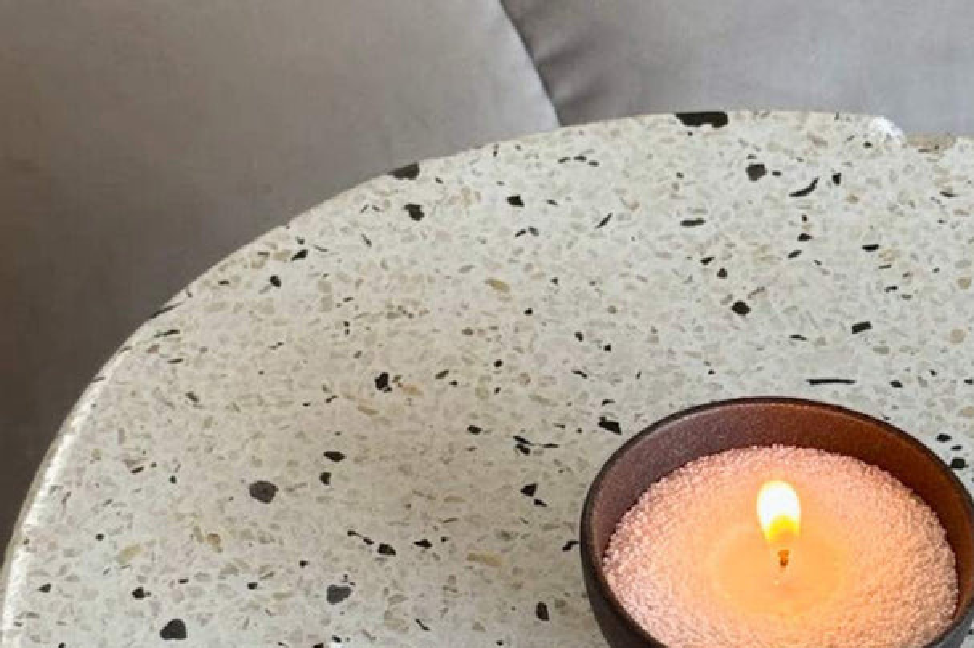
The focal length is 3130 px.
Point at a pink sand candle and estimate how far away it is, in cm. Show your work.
Pixel: (785, 571)
Endpoints: (608, 552), (955, 578)
Apparent span = sqrt((955 - 608)^2 + (578 - 552)^2) = 348 px
Physical span ≈ 9.1 cm
Depth = focal length * physical span / apparent span = 3130 * 9.1 / 348 = 81.8 cm
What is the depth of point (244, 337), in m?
0.891
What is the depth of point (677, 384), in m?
0.890
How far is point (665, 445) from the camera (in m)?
0.828
